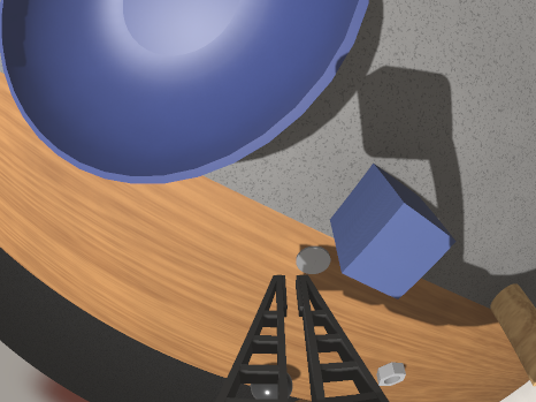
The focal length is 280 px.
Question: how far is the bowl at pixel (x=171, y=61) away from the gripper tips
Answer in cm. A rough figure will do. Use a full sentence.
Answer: The gap between the jaw tips and the bowl is about 12 centimeters.

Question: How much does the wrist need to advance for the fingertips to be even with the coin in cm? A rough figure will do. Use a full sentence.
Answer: The approach depth from the fingertips to the coin is about 4 centimeters.

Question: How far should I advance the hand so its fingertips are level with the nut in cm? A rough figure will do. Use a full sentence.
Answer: The approach-axis offset between the TCP and the nut is 3 centimeters.

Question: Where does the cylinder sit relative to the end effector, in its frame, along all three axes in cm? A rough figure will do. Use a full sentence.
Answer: From the current fingertip position, the cylinder is reached by moving 19 centimeters to the right, 6 centimeters down and 2 centimeters back.

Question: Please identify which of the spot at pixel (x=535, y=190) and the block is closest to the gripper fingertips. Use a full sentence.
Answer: When the spot at pixel (x=535, y=190) and the block are compared by distance to the fingertips, the closer is the block.

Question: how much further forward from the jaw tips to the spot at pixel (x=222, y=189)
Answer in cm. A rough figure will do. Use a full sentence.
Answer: Looking down the gripper's axis, the fingertips are behind the spot at pixel (x=222, y=189) by 4 centimeters.

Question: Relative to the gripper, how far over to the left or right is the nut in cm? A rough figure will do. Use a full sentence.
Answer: The lateral move that lines the hand up with the nut is 10 centimeters to the right.

